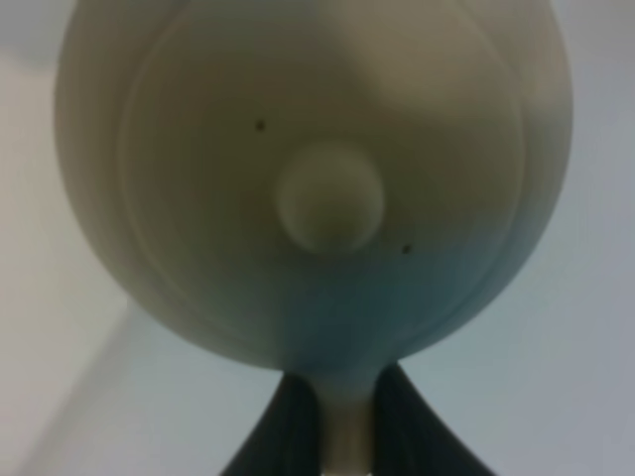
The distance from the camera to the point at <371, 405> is four inches.
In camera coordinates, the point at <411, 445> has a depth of three inches.
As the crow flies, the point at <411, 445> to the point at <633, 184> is seven inches.
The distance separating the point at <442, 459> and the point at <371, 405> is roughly one inch.
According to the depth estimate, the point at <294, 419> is four inches from the camera.
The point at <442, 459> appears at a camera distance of three inches.
